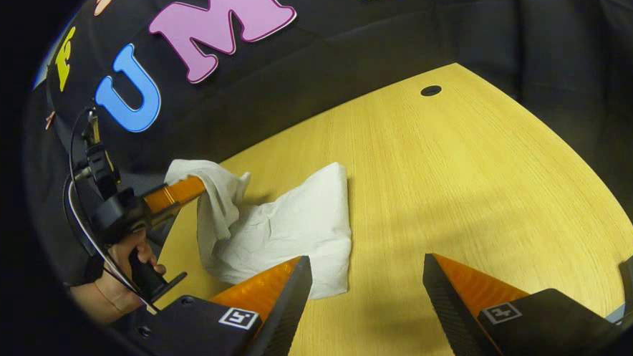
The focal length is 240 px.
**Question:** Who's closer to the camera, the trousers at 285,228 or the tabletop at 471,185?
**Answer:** the tabletop

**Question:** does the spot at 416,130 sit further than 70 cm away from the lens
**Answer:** no

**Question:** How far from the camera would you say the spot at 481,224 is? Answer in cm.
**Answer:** 22.1 cm

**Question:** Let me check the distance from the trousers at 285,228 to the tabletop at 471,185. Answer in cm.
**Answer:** 31.7 cm

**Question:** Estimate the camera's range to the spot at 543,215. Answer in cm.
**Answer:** 16.9 cm

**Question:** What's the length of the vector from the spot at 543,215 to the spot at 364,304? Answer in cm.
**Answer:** 25.2 cm

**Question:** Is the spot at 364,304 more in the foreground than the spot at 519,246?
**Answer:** no

